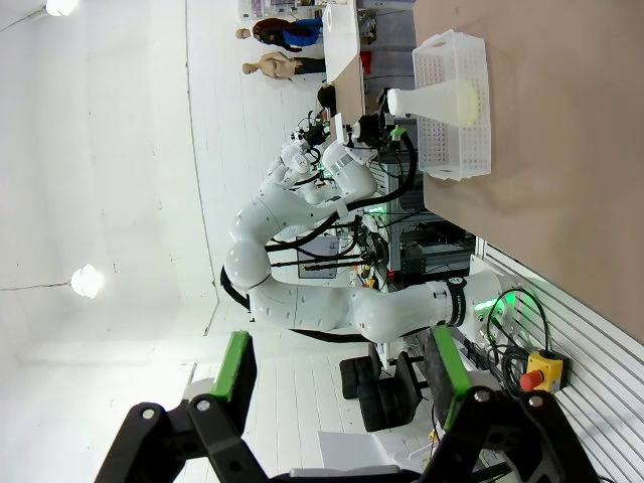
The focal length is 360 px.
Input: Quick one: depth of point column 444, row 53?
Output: 0.715 meters
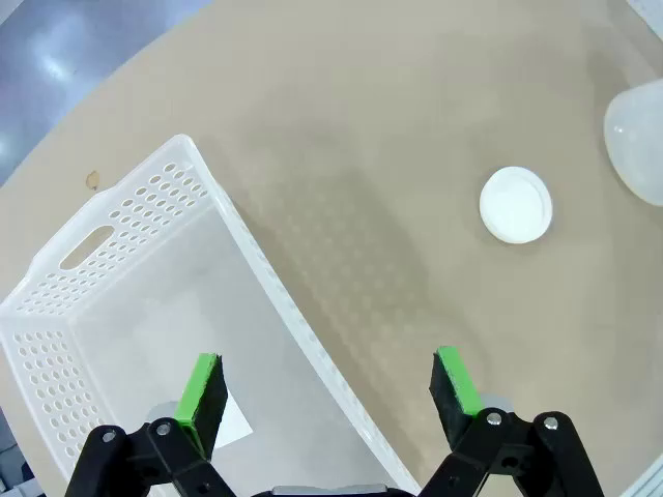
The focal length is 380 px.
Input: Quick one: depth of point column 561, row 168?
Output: 0.246 meters
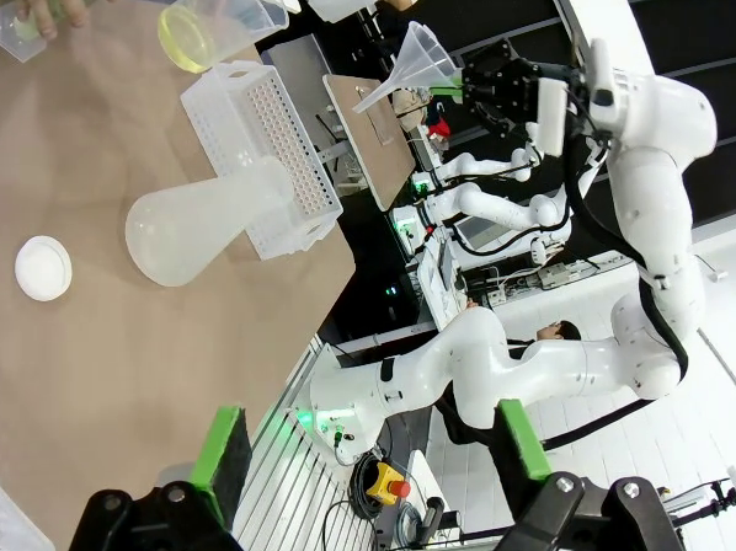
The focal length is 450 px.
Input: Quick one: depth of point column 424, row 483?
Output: 1.130 meters
